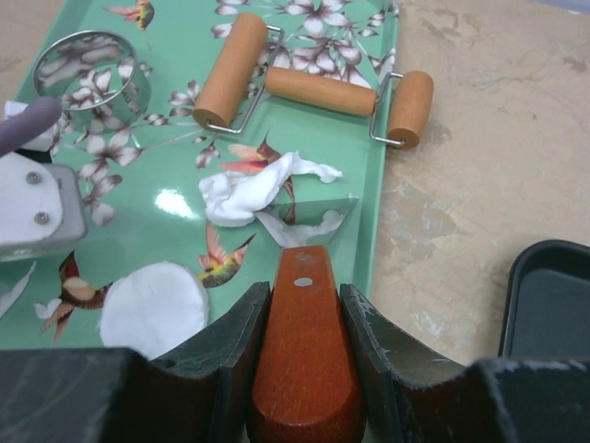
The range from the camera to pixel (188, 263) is 29.7 cm.
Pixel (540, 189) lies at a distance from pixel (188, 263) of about 28.3 cm.
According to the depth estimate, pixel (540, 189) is 31.4 cm from the camera.
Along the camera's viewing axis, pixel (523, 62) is 36.2 cm out.
